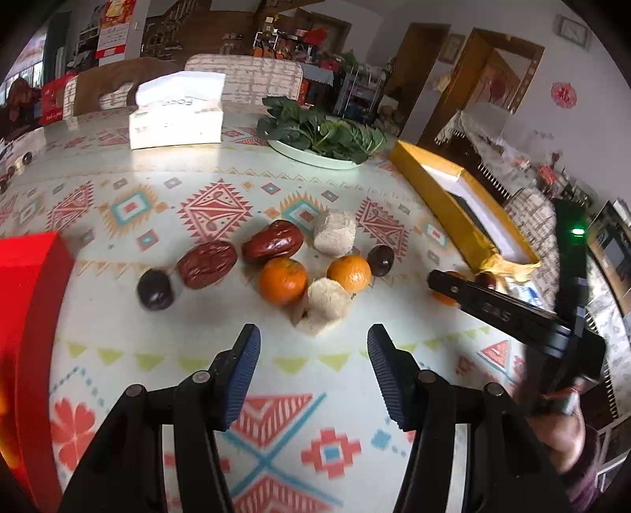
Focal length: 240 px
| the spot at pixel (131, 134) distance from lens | 22 centimetres |
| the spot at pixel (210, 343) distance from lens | 14 centimetres |
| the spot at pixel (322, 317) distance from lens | 15 centimetres |
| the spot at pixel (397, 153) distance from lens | 42 centimetres |
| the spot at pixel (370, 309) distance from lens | 19 centimetres |
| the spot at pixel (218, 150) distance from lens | 29 centimetres |
